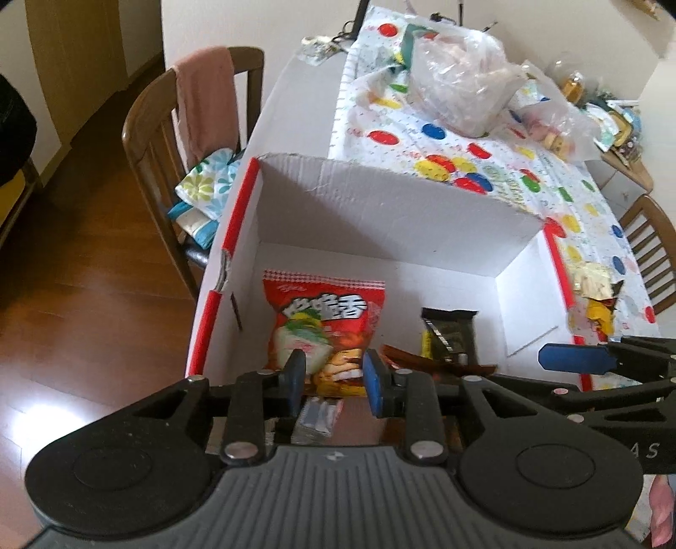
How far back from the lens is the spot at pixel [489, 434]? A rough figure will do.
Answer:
0.06 m.
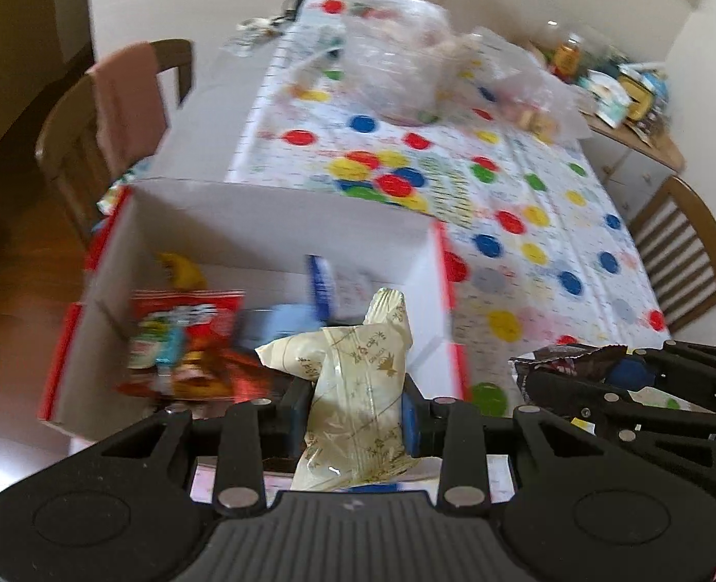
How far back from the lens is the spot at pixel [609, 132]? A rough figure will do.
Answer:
0.79 m.
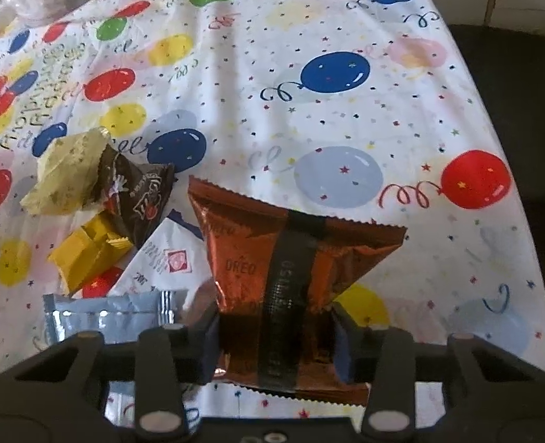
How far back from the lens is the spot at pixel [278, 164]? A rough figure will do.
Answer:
0.23 m.
